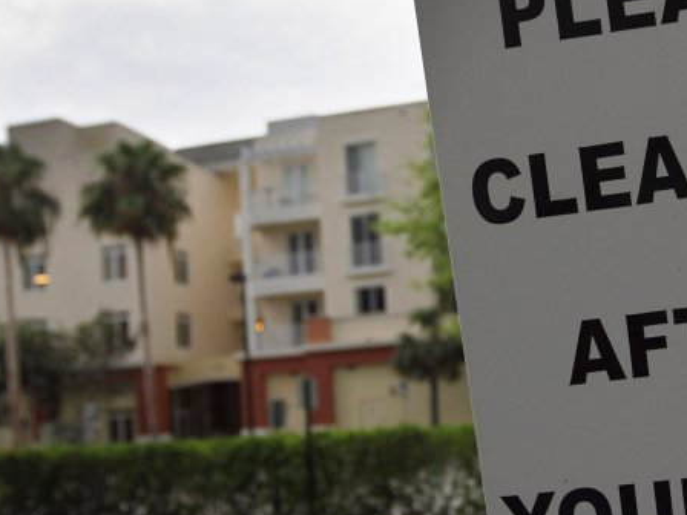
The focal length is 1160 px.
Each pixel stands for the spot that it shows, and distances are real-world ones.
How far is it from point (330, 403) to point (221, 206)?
48.2 ft

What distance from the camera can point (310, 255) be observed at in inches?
1817

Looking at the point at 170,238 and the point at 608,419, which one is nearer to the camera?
the point at 608,419

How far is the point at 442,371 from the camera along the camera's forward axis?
121 ft

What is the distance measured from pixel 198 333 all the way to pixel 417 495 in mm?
31764

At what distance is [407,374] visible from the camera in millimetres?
37853

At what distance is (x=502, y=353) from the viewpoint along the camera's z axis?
4.17 ft

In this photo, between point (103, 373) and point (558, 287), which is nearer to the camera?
point (558, 287)

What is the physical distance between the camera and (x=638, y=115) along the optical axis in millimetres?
1267

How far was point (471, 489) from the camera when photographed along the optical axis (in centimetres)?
1955

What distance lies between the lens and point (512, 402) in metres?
1.27

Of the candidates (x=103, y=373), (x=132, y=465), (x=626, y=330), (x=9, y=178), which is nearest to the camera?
(x=626, y=330)

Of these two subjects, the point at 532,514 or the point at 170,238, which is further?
the point at 170,238

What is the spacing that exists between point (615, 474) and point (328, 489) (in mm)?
19946

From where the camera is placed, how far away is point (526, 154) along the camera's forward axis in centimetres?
129

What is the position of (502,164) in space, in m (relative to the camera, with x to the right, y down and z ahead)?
(0.18, -0.10, 1.29)

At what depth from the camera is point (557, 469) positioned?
1.26m

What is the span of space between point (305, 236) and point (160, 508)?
25.0 metres

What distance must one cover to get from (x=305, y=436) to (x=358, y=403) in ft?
67.5

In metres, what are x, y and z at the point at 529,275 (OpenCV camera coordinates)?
(0.21, 0.02, 1.28)

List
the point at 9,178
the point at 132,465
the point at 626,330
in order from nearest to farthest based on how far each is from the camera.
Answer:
the point at 626,330 → the point at 132,465 → the point at 9,178

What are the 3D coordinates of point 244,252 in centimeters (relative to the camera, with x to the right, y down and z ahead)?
(-387, -23, 4630)

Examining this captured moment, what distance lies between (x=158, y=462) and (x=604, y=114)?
22146 millimetres
